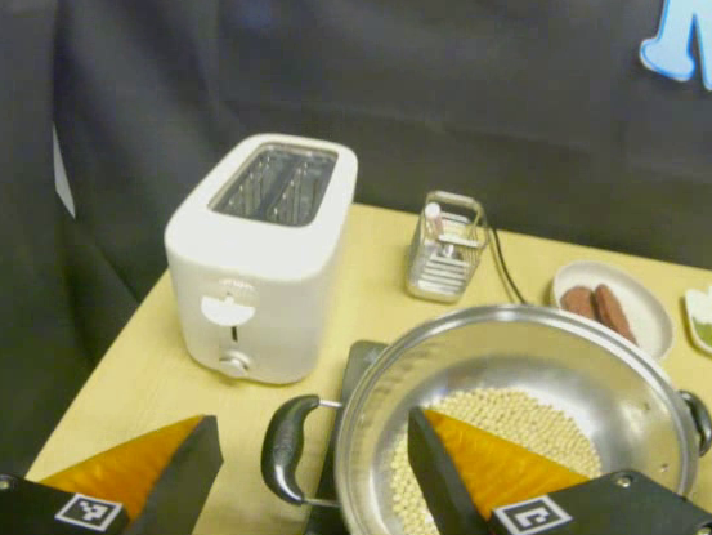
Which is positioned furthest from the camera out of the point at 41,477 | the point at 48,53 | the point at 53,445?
the point at 48,53

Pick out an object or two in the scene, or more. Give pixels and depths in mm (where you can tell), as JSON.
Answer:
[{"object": "steel pot", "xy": [528, 361], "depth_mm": 326}, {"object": "white toaster", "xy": [259, 267], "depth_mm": 272}, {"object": "wire holder", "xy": [444, 245]}]

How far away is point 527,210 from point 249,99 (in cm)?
51.4

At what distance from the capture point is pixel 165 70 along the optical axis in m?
0.520

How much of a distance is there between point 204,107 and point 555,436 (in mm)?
673

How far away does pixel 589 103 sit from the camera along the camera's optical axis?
1.719 ft

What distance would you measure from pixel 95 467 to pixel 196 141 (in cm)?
62.8

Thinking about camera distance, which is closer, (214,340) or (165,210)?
(214,340)

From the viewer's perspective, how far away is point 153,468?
104 mm

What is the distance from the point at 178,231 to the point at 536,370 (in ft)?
1.052

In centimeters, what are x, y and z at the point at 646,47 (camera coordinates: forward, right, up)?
(43.2, 47.4, 36.4)

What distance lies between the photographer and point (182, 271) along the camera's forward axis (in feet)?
0.923

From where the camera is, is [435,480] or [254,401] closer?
[435,480]

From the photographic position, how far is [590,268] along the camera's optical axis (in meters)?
0.574

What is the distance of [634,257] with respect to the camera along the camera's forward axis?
2.252 feet

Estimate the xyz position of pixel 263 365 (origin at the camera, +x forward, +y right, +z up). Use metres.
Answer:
(0.343, -0.079, -0.098)

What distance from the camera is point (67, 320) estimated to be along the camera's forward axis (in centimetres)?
62.6

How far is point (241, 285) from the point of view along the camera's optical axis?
0.912 ft
